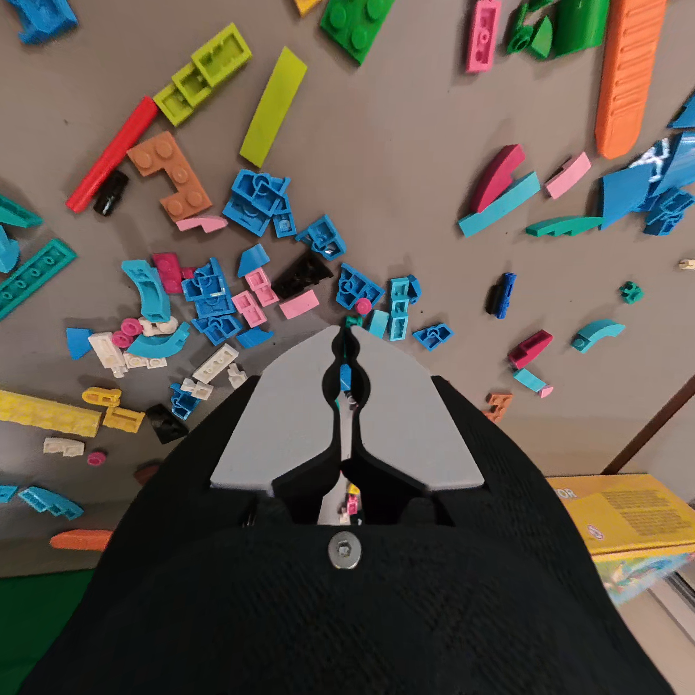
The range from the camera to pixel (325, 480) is 73 millimeters.
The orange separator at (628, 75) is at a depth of 106 millimeters.
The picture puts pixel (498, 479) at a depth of 65 millimeters.
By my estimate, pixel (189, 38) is 89 millimeters from the camera.
